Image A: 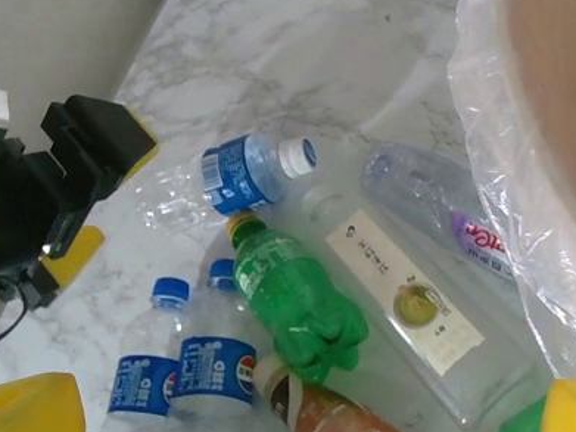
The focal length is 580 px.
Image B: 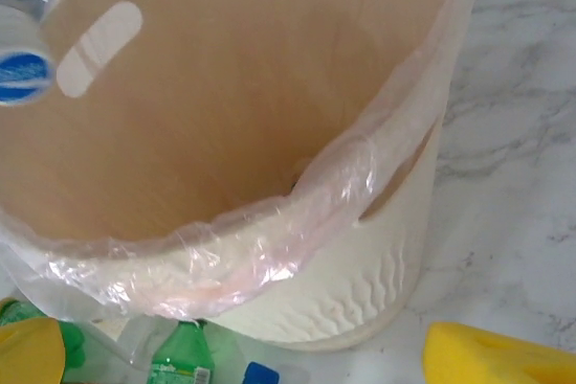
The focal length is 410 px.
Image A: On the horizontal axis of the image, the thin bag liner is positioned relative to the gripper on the right.
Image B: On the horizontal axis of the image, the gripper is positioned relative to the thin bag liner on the right.
